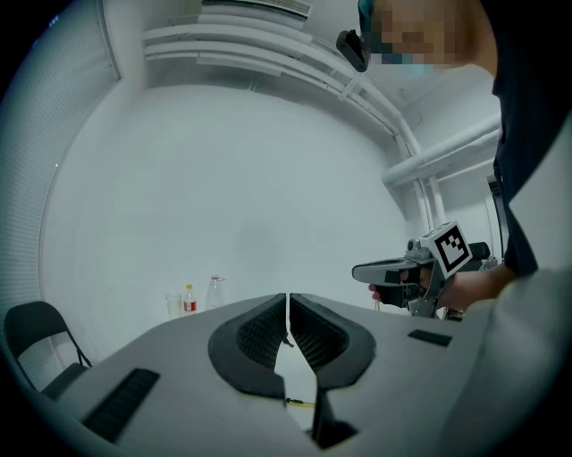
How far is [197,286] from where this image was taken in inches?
23.21

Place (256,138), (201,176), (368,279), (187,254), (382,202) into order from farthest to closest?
(382,202) > (256,138) > (201,176) > (187,254) > (368,279)

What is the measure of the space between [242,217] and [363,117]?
243.9 cm

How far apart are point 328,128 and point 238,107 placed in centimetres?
92.9

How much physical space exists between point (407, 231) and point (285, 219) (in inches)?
69.38

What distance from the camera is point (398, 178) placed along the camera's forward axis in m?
1.313

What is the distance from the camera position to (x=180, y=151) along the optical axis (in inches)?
26.35

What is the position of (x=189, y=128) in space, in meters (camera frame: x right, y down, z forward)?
(-0.693, -0.712, 0.710)

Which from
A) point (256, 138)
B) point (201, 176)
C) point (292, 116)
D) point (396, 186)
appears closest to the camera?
point (201, 176)

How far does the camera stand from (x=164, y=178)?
61.2cm

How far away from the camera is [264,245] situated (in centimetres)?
76.5

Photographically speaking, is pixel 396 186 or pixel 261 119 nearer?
pixel 261 119

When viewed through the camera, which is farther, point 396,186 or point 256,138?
point 396,186

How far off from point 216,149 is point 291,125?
0.710m

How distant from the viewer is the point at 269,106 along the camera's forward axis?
100.3cm

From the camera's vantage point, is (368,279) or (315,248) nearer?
(368,279)

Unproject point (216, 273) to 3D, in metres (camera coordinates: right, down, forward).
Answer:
(-0.368, 0.240, 0.642)

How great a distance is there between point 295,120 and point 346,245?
3.969 ft

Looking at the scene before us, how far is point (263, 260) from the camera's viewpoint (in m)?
0.747

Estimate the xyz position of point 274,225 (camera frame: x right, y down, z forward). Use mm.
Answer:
(-73, -16, 811)

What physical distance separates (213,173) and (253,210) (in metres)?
0.341

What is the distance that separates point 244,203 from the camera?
76.7 cm

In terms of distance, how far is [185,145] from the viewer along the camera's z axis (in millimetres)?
686
